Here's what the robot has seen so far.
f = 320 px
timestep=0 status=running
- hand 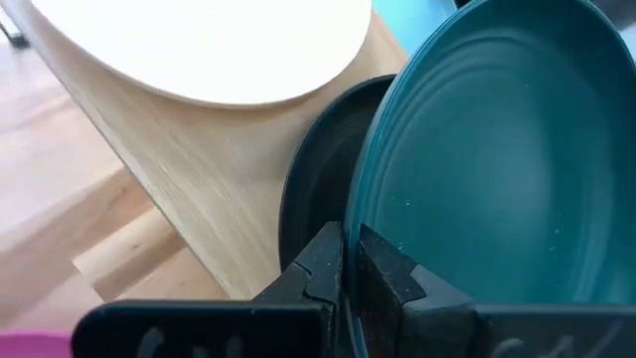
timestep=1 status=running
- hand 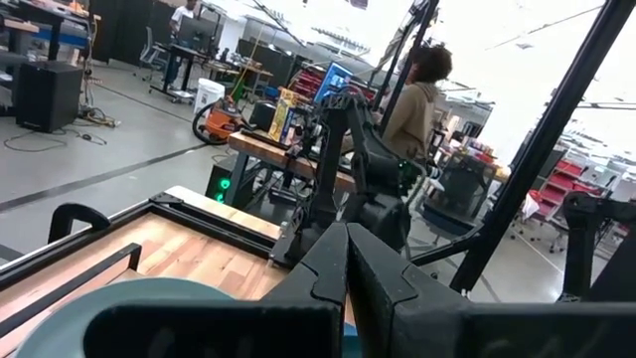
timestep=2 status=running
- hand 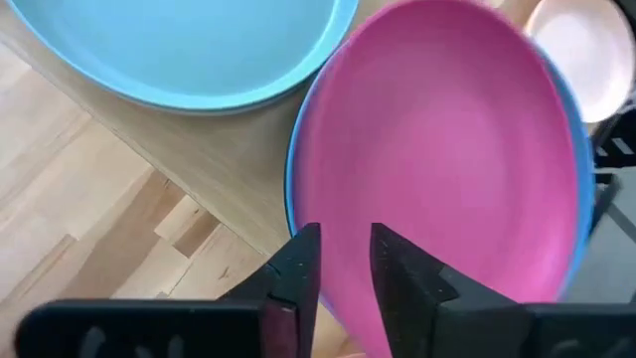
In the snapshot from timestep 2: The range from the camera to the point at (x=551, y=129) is 20.1 cm.
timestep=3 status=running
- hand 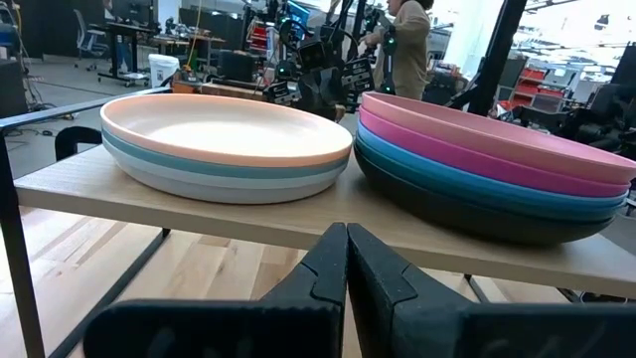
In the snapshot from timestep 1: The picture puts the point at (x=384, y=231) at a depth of 47.8 cm.
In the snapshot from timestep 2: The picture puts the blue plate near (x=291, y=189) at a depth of 14.8 cm.
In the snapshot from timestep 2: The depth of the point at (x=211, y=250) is 32.8 cm.
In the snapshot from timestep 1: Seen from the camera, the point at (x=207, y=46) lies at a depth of 536.9 cm.
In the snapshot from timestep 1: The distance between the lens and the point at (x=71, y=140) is 311.9 cm.
